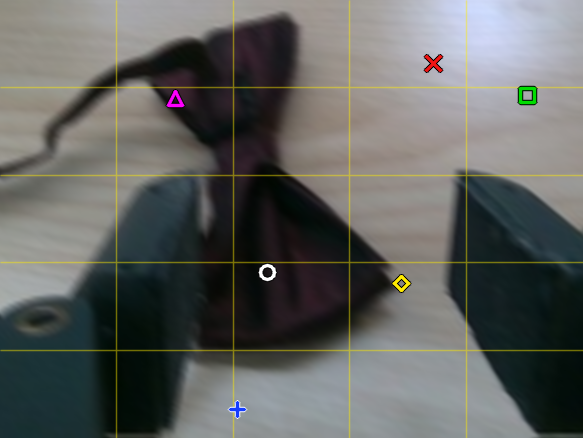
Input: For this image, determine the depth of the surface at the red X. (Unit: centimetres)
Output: 21.4 cm.
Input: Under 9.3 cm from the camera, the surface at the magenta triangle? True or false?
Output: False.
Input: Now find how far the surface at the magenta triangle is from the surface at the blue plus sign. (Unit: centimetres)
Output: 10.4 cm.
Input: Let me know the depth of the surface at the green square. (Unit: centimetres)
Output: 20.2 cm.
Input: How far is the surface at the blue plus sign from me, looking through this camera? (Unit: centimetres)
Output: 15.1 cm.
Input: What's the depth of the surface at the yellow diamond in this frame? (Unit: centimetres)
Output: 16.7 cm.
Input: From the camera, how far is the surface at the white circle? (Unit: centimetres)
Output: 15.4 cm.
